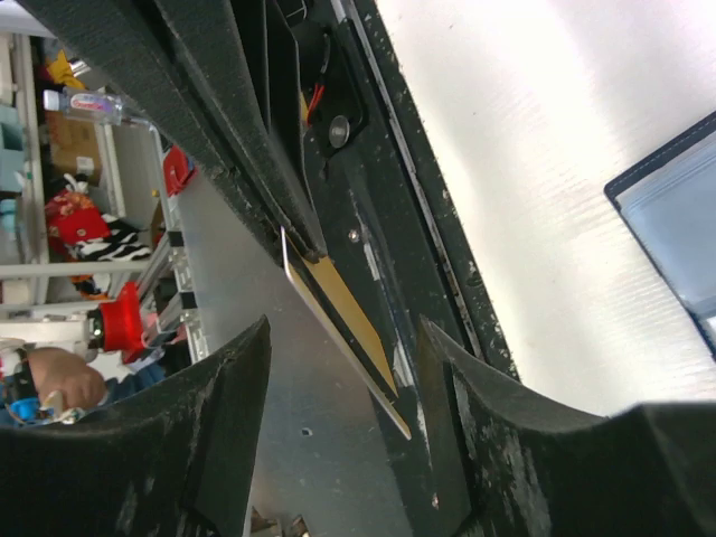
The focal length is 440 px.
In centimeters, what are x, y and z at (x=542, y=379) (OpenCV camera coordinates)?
(11.8, 7.1, 28.5)

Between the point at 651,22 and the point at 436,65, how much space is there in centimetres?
14.5

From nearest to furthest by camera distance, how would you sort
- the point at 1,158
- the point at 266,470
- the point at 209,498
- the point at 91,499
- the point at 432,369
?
1. the point at 91,499
2. the point at 209,498
3. the point at 432,369
4. the point at 266,470
5. the point at 1,158

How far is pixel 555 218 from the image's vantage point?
272 millimetres

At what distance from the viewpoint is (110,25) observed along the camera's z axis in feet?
0.295

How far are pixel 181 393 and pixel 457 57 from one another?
1.030 ft

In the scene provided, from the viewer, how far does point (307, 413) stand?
503mm

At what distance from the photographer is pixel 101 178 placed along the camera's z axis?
6.717 ft

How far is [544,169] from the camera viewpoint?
27.5cm

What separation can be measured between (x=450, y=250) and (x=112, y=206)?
207.9cm

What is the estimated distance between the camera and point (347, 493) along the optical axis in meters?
0.453

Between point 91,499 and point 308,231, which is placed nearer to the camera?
point 91,499

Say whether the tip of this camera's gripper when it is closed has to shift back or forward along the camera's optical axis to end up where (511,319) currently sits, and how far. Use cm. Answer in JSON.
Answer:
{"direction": "forward", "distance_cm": 15.0}

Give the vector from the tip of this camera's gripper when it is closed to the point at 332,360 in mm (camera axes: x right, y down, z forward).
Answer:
(-23, 74, 310)

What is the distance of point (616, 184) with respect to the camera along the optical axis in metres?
0.239

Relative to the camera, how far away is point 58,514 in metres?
0.051

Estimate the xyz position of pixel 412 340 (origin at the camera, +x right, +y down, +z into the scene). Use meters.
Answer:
(0.043, 0.059, 0.372)

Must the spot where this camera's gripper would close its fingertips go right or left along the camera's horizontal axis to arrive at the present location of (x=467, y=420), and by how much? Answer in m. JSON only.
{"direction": "right", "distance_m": 0.026}

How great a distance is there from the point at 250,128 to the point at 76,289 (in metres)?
2.295

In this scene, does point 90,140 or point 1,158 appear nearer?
point 1,158

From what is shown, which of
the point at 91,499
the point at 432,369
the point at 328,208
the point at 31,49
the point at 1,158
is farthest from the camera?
the point at 31,49

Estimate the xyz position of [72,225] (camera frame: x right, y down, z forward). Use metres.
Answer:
(-1.212, -0.191, 1.823)

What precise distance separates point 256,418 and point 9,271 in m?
2.021

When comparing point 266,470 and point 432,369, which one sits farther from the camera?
point 266,470

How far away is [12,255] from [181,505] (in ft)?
7.423

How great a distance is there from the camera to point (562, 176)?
0.876ft

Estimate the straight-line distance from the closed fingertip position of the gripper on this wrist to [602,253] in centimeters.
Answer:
18.1
